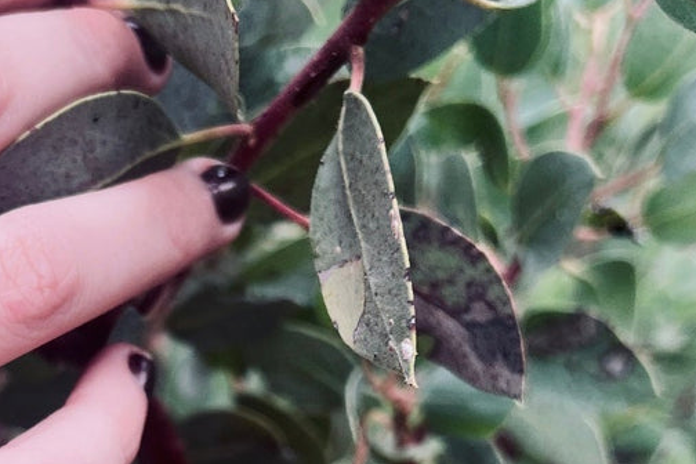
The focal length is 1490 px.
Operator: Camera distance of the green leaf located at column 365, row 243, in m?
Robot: 0.222 m.
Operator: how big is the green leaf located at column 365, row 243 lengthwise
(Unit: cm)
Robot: 4.1 cm, roughly.
